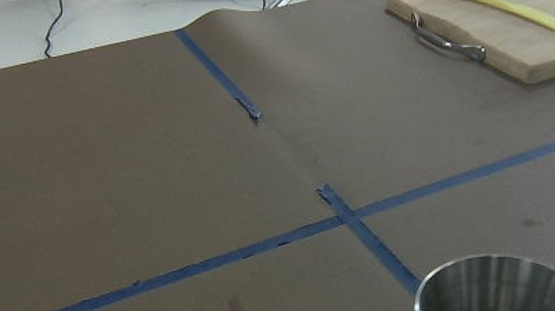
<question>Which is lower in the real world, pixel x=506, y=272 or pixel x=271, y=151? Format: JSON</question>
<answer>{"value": "pixel x=271, y=151"}</answer>
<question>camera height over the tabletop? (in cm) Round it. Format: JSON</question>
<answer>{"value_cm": 24}</answer>
